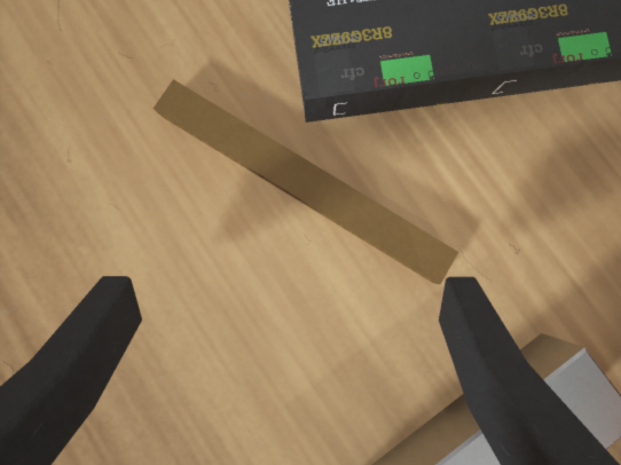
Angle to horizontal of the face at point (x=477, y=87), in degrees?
90
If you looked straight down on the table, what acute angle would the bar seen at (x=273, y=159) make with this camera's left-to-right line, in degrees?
32
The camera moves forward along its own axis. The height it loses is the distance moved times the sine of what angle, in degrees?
86
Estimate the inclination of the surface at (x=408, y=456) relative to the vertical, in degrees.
0
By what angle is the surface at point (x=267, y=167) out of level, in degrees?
0
